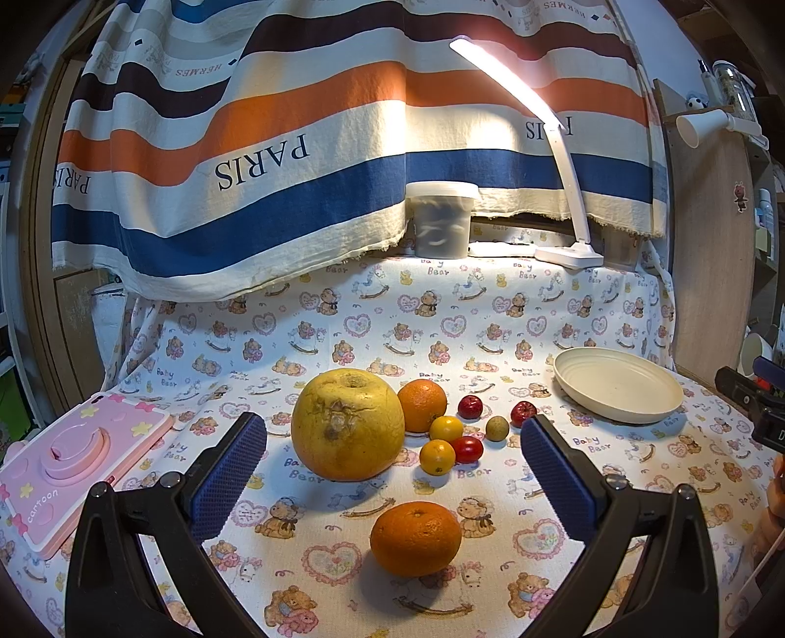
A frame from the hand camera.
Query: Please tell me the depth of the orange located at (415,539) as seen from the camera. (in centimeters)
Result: 12.1 centimeters
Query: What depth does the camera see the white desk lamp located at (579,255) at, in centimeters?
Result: 38.3 centimeters
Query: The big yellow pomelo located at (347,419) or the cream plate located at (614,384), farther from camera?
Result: the cream plate
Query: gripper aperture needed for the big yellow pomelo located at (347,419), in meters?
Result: 0.081 meters
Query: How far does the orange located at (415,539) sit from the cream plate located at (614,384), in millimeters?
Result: 350 millimeters
